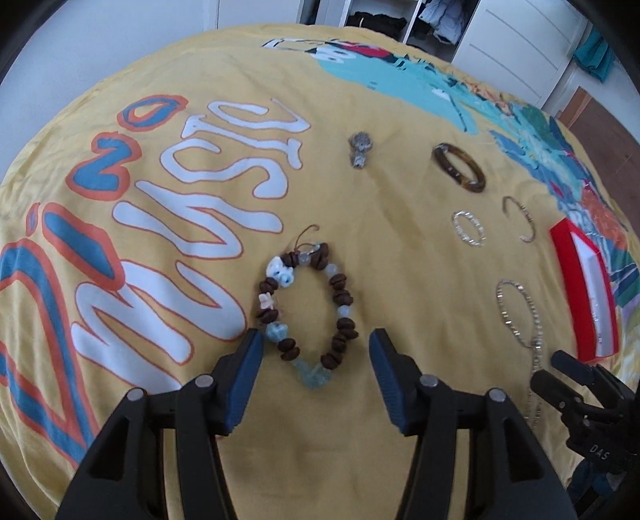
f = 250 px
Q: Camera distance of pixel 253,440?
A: 0.090 metres.
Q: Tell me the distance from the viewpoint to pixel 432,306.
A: It's about 0.146 metres away.
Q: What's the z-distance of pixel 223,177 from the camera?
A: Roughly 0.157 metres from the viewpoint.
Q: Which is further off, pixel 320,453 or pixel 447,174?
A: Pixel 447,174 is the more distant one.
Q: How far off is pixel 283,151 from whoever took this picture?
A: It's about 0.186 metres away.
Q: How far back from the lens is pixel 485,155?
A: 0.277 metres.
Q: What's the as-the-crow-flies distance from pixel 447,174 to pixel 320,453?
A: They're about 0.269 metres apart.
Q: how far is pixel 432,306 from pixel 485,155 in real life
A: They're about 0.296 metres apart.
